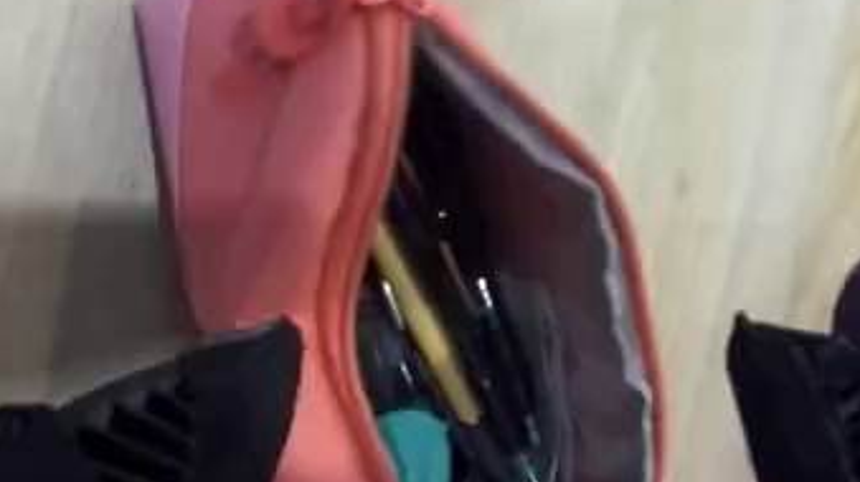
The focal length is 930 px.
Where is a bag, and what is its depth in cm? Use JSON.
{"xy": [315, 67], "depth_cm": 22.6}
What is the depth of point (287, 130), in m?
0.23
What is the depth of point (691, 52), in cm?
38.6
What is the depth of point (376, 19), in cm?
21.7
